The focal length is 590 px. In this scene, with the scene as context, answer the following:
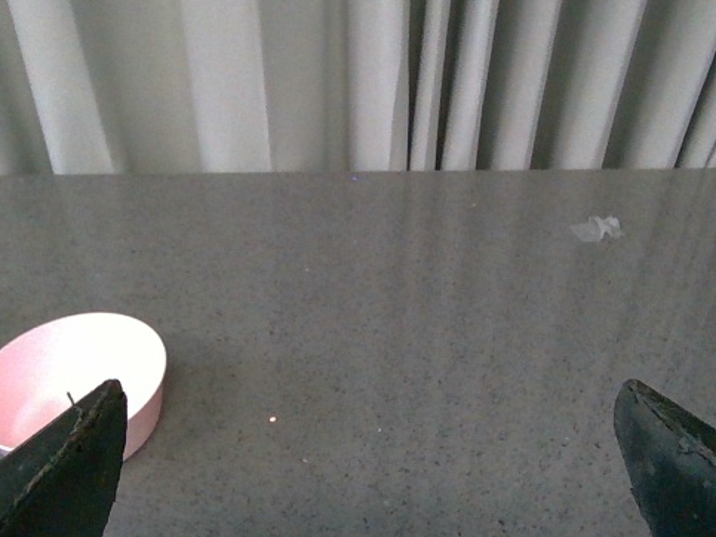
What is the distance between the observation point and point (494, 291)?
20.58 inches

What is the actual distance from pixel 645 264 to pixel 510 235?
12.6 centimetres

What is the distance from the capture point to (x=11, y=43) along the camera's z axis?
0.63 metres

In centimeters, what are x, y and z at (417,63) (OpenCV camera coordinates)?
(6.5, -22.7, 65.5)

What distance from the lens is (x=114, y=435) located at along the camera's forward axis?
0.301 feet

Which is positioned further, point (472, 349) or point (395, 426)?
point (472, 349)

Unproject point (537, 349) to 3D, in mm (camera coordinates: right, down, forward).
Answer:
(137, 62, 460)

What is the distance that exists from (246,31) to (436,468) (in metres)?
0.47

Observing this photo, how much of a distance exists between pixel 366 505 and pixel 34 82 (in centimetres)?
58.5

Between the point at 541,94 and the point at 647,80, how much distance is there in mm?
127

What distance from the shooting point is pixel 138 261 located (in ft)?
1.80

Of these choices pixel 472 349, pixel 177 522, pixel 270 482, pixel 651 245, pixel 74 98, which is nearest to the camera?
pixel 177 522

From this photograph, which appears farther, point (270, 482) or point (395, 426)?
point (395, 426)

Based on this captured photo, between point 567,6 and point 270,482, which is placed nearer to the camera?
point 270,482

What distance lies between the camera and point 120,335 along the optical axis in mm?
407

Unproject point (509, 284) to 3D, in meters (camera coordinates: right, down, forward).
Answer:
(0.134, 0.014, 0.535)

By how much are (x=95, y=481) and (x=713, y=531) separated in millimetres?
86

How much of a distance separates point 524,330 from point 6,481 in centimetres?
44.7

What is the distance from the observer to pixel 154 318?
1.570ft

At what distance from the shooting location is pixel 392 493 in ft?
1.15

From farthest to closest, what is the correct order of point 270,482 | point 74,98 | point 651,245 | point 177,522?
point 74,98 → point 651,245 → point 270,482 → point 177,522

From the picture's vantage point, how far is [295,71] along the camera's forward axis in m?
0.65

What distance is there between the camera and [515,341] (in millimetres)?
468
